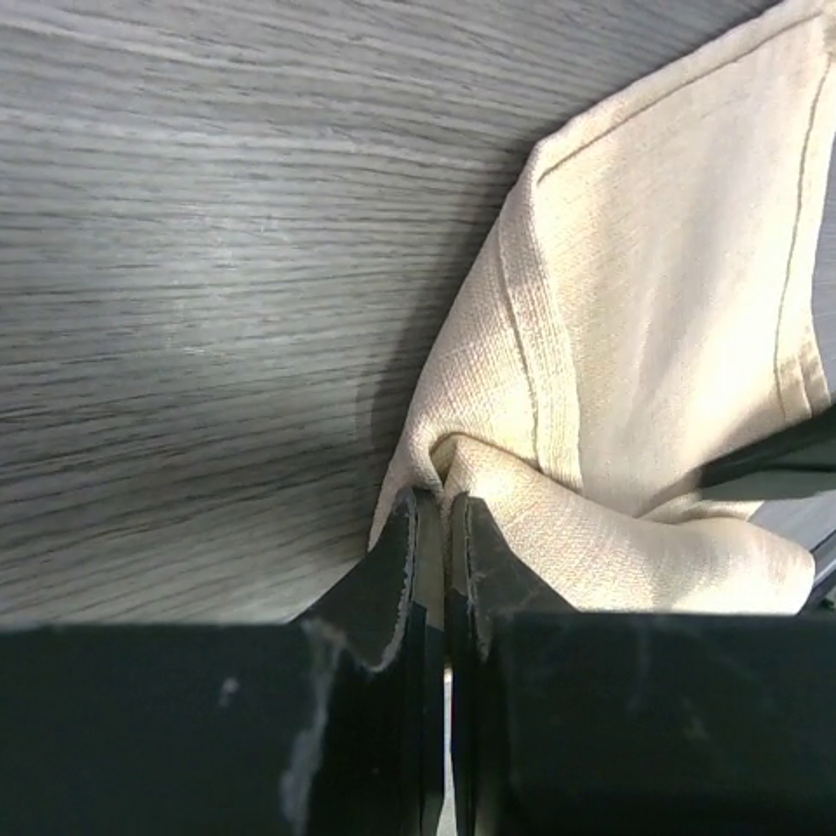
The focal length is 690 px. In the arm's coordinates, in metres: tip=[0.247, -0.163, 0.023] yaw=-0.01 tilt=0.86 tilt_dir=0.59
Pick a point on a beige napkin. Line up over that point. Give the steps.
Beige napkin: pixel (626, 338)
Spot straight below the gripper: (406, 484)
Offset right in the picture ≈ 0.081 m
Offset up in the picture ≈ 0.018 m
Picture right, in the arm's axes = (cos(yaw), sin(yaw)) = (cos(-0.01), sin(-0.01)) = (1.000, -0.010)
Picture up, in the arm's axes = (-sin(yaw), cos(yaw)) = (0.010, 1.000)
Move = offset right × picture right + offset up × picture up = 0.081 × (1.000, -0.010) + 0.018 × (0.010, 1.000) = (0.081, 0.017) m
Goal = tip + move = (0.247, -0.163) + (0.081, 0.017) = (0.328, -0.146) m
Distance to move = √(0.081² + 0.017²) = 0.083 m
Already lined up (within 0.02 m)? 0.083 ≥ 0.02, so no
